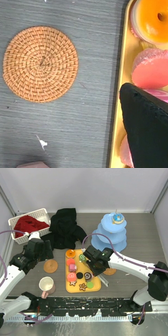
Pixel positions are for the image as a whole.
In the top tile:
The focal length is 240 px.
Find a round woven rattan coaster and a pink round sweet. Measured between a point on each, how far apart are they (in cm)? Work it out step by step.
Round woven rattan coaster: at (40, 64), depth: about 30.8 cm
Pink round sweet: at (154, 67), depth: about 28.8 cm
Difference in the image plane: about 13.8 cm
Depth difference = 30.8 - 28.8 = 2.0 cm
Straight-line distance = sqrt(difference in the image plane^2 + depth difference^2) = sqrt(13.8^2 + 2.0^2) = 13.9 cm
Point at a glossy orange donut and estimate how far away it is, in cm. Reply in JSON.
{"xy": [156, 16], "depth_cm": 29.2}
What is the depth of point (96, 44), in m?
0.32
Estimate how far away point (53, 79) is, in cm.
31.1
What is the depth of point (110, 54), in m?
0.32
